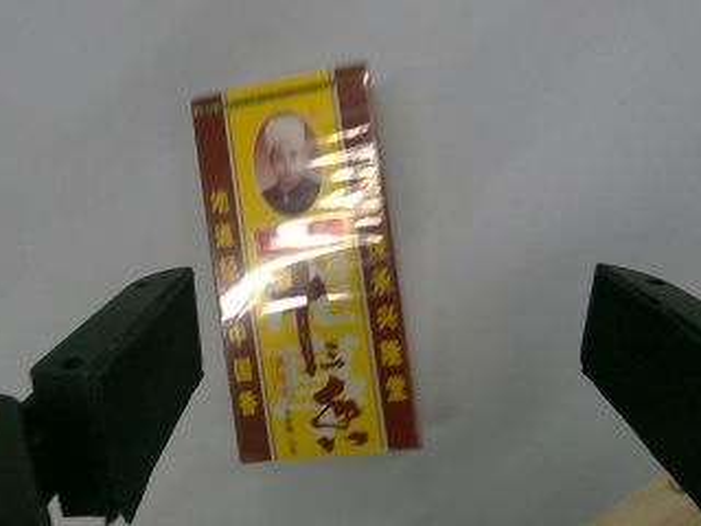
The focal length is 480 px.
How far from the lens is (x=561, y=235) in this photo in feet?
0.523

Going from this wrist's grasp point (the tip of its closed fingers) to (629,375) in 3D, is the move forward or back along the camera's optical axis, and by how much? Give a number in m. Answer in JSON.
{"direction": "back", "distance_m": 0.029}

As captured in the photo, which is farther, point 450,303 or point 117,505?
point 450,303

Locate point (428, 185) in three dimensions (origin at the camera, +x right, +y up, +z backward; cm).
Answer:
(2.7, 2.7, -16.5)

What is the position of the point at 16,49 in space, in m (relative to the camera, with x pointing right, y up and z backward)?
(-0.134, 0.086, -0.187)

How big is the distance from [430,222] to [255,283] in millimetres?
63

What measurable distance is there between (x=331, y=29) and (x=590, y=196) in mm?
106

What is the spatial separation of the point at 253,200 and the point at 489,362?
9.6cm

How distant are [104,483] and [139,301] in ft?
0.097

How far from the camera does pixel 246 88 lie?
15.0 centimetres

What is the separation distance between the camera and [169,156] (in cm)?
17.9

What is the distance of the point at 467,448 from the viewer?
0.538 ft

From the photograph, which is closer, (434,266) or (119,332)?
(119,332)

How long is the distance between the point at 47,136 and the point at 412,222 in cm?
14.8

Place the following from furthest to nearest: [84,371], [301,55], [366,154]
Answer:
[301,55] → [366,154] → [84,371]

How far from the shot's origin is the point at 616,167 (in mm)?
157

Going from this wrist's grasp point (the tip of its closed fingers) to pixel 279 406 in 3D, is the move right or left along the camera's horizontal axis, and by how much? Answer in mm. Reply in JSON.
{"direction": "left", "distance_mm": 30}

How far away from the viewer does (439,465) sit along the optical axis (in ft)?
0.543

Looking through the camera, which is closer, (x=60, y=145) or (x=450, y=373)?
(x=450, y=373)

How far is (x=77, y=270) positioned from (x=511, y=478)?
178mm

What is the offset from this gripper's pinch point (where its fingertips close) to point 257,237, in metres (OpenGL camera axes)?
(-0.037, 0.015, -0.036)

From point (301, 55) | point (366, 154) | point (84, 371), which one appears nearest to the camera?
point (84, 371)

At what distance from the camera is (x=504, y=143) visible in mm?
162

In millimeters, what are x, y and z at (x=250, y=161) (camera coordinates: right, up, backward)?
(-32, 32, -150)

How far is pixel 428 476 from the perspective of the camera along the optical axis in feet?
0.544

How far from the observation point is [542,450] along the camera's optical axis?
161mm

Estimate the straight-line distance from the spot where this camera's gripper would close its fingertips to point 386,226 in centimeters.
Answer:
3.6
